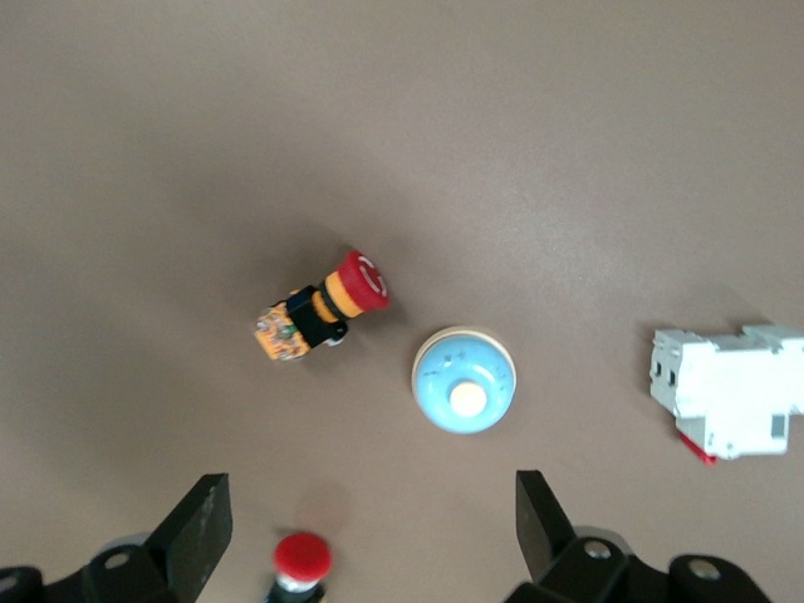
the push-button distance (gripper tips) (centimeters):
13.5
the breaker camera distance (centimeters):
26.9
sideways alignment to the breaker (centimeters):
19.3 to the right
